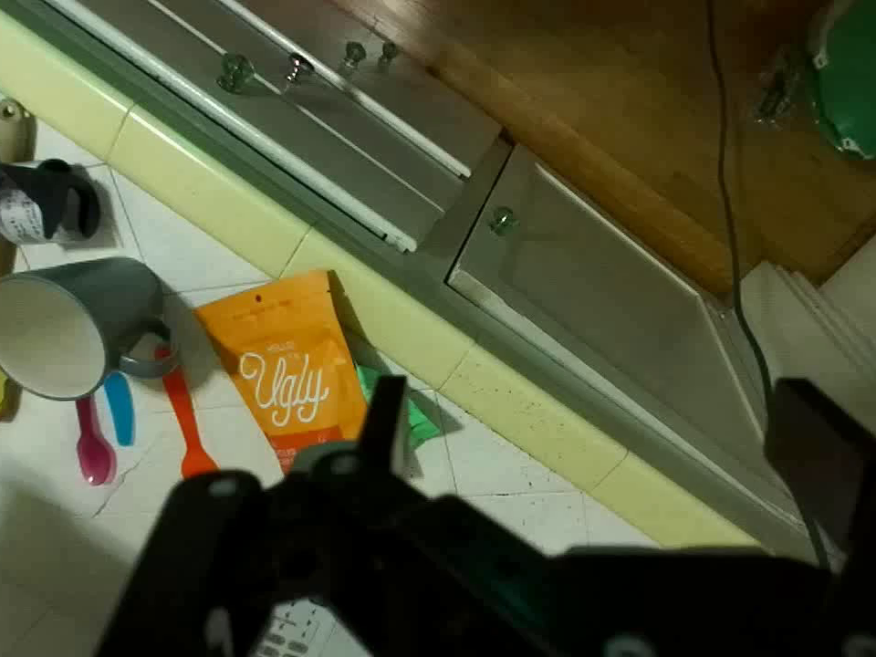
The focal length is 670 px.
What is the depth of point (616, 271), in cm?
104.8
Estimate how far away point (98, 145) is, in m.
0.51
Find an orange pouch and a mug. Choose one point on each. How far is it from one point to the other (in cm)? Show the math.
Orange pouch: at (274, 329), depth ≈ 53.2 cm
Mug: at (67, 316), depth ≈ 46.4 cm
Gap across the image ≈ 12.5 cm
Depth gap = 53.2 − 46.4 = 6.8 cm
Total distance = √(gap across the image² + depth gap²) = √(12.5² + 6.8²) = 14.2 cm
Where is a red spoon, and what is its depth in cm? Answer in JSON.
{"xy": [181, 402], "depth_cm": 59.7}
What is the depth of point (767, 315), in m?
1.34
